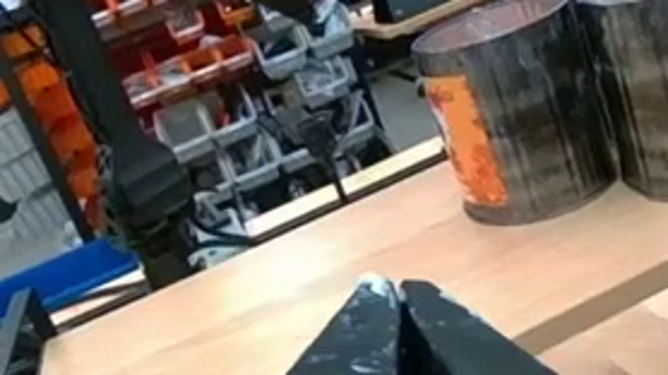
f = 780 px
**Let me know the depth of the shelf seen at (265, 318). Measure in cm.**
approximately 36.6 centimeters

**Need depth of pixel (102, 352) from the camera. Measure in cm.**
approximately 39.5 centimeters

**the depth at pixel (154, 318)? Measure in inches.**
approximately 16.1 inches

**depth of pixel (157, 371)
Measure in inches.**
approximately 14.0 inches

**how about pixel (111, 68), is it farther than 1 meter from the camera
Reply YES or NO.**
NO

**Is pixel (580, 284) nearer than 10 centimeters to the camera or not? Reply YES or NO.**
NO

